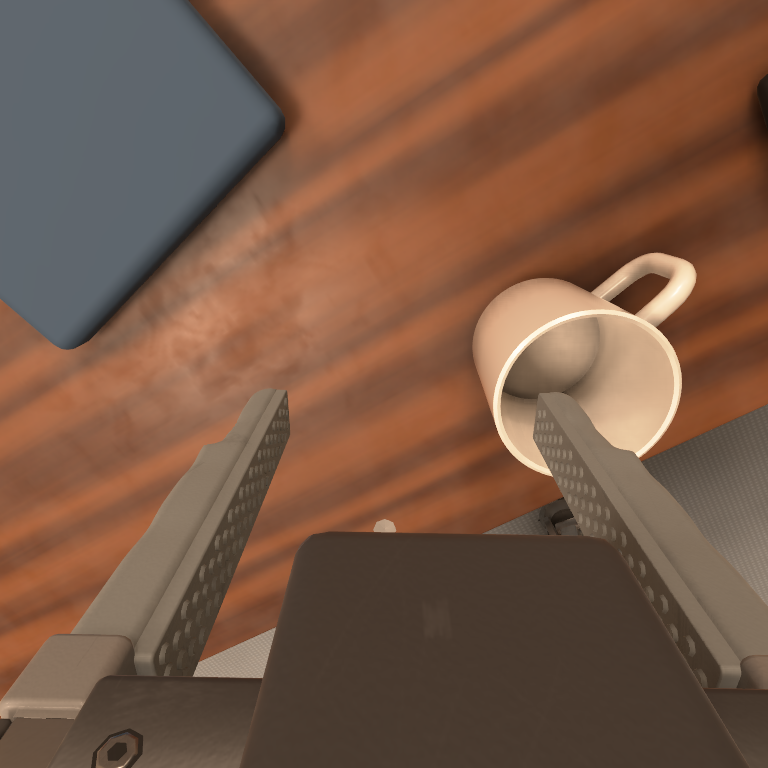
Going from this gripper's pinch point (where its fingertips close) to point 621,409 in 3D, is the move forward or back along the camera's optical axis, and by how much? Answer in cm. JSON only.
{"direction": "forward", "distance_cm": 11.8}

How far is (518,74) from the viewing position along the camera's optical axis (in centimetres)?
27.8

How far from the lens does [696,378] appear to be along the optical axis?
0.343 m

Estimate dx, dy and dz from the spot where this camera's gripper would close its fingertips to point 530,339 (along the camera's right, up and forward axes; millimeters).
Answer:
(59, 30, 67)

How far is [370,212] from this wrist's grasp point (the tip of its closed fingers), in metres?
0.180

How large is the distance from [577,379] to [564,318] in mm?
120

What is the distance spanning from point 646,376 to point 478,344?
93 mm

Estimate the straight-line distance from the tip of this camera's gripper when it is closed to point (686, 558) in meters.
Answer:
0.092

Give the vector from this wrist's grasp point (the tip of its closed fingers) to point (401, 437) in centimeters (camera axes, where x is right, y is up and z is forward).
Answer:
(0.3, -2.9, 19.6)

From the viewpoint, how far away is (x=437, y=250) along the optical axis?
314 millimetres

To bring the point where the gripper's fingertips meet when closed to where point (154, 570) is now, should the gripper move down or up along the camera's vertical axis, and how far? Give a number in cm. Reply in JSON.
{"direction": "down", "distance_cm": 2.2}

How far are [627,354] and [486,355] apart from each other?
0.273 feet

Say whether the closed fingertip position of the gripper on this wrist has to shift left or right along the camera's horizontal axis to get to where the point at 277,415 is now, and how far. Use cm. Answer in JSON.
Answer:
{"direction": "left", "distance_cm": 4.1}

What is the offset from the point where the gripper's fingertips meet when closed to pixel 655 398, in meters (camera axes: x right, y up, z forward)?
(0.130, 0.002, 0.093)

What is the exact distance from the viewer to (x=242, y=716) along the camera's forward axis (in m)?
0.054

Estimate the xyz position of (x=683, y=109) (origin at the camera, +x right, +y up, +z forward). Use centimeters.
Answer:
(16.7, 15.3, 28.3)

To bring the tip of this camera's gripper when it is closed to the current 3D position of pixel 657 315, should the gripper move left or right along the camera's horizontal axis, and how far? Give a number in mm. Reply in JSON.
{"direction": "right", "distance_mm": 121}

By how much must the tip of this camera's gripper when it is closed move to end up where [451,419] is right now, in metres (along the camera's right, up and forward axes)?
(0.038, -0.015, 0.190)

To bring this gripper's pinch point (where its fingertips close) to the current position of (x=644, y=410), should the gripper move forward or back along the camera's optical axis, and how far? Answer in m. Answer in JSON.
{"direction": "forward", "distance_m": 0.100}

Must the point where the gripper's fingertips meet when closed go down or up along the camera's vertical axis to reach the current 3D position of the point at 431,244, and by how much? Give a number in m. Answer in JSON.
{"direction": "up", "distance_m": 0.096}
